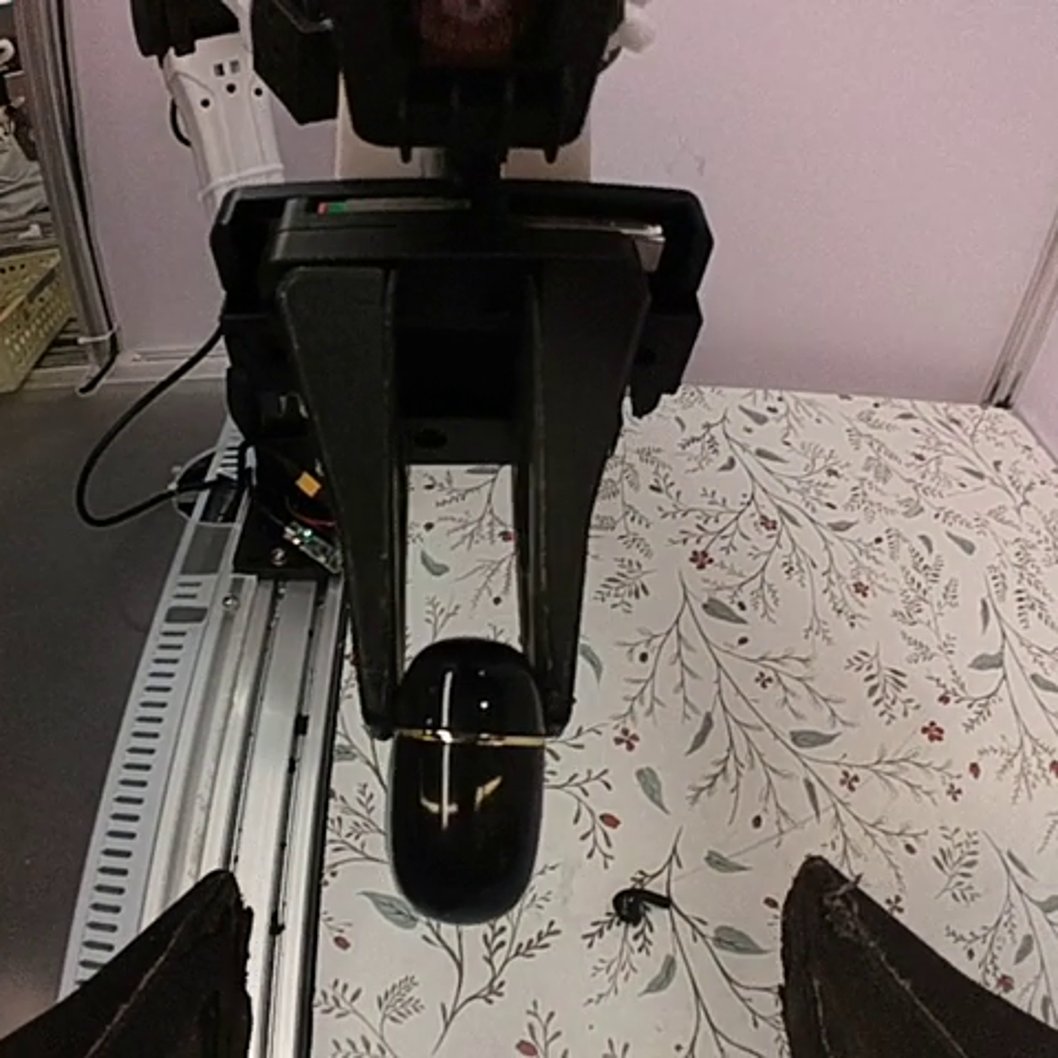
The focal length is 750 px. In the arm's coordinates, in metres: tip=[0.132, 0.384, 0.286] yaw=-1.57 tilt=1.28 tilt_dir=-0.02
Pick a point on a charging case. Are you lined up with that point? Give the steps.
Charging case: at (459, 805)
Spot straight below the gripper: (514, 910)
Offset right in the picture ≈ -0.008 m
Offset up in the picture ≈ 0.011 m
Picture right, in the arm's axes = (cos(yaw), sin(yaw)) = (cos(-1.57), sin(-1.57)) = (0.001, -1.000)
Picture up, in the arm's axes = (-sin(yaw), cos(yaw)) = (1.000, 0.001)
Move = offset right * picture right + offset up * picture up = -0.008 * (0.001, -1.000) + 0.011 * (1.000, 0.001) = (0.011, 0.008) m
New position = tip + move = (0.132, 0.384) + (0.011, 0.008) = (0.143, 0.392) m
Distance to move = sqrt(0.011^2 + 0.008^2) = 0.014 m
Lined up (within 0.02 m)? 0.014 < 0.02, so yes
